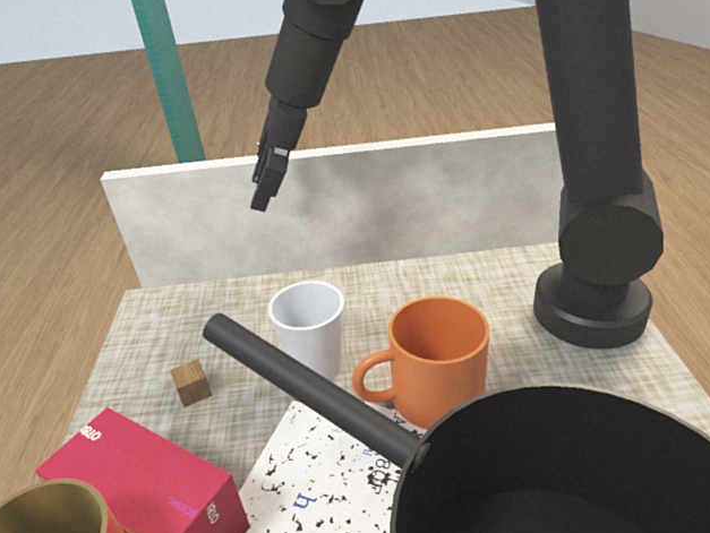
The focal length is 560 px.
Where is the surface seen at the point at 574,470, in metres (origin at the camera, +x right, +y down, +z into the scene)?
(0.156, 0.144, 0.399)

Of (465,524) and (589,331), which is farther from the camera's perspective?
(589,331)

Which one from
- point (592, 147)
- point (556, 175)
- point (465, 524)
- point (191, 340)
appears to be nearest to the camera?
point (465, 524)

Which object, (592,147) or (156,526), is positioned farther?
(592,147)

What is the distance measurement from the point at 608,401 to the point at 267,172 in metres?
0.353

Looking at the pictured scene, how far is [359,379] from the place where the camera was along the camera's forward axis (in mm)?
459

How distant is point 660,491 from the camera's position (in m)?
0.363

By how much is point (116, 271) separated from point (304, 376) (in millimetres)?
1683

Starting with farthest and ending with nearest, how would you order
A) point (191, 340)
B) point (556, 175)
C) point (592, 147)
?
point (556, 175)
point (191, 340)
point (592, 147)

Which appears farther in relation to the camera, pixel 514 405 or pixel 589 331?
pixel 589 331

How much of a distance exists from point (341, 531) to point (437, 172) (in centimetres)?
43.9

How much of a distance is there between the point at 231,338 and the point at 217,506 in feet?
0.367

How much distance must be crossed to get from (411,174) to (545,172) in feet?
0.558

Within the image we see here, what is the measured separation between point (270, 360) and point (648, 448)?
0.247 meters

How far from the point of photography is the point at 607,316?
526mm

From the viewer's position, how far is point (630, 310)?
20.87 inches

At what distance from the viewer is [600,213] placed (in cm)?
46.5

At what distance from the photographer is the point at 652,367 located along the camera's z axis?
0.517 meters

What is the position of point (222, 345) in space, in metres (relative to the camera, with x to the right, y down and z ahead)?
(-0.091, 0.055, 0.388)

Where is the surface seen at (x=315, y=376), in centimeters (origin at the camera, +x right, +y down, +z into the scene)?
(-2.6, 7.1, 36.5)

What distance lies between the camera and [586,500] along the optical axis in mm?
412

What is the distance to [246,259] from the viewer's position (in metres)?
0.755

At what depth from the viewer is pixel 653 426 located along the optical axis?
34.4 cm
